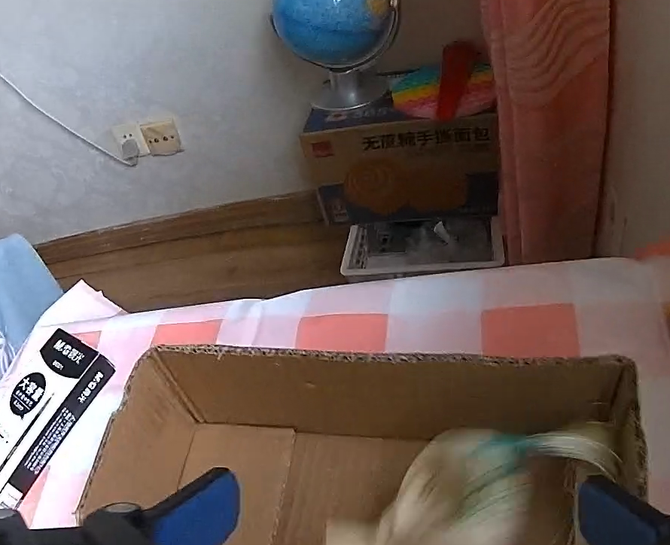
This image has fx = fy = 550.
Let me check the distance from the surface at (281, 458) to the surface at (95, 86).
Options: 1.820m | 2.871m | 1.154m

1.154m

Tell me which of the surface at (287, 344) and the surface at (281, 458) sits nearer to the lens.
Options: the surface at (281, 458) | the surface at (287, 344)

the surface at (281, 458)

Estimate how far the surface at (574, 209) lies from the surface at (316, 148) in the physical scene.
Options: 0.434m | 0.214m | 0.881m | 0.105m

0.434m

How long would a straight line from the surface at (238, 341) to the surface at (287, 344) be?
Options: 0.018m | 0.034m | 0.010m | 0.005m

0.034m

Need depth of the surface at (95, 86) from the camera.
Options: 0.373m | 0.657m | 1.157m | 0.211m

1.157m

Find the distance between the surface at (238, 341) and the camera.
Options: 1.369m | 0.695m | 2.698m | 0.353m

0.353m

